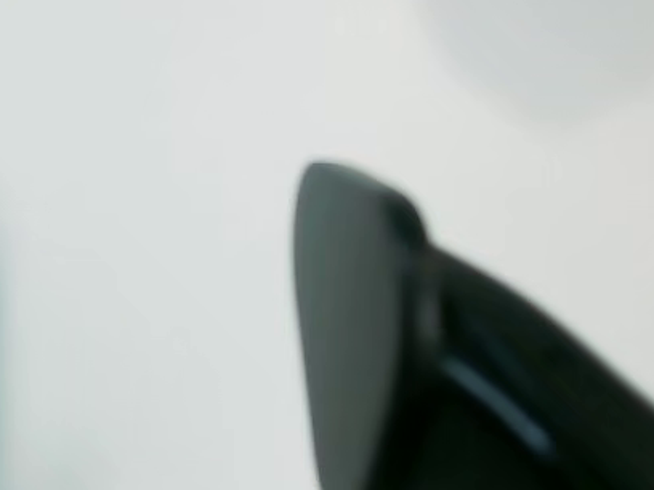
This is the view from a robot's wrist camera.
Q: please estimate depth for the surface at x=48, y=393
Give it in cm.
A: 17.7 cm.
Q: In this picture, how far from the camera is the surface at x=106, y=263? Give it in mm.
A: 189 mm.
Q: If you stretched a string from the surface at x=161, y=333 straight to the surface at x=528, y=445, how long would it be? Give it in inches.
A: 5.0 in.
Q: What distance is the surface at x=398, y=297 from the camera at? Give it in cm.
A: 8.4 cm.
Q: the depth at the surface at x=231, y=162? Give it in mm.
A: 205 mm.
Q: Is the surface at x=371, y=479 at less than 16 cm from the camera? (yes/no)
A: Yes.
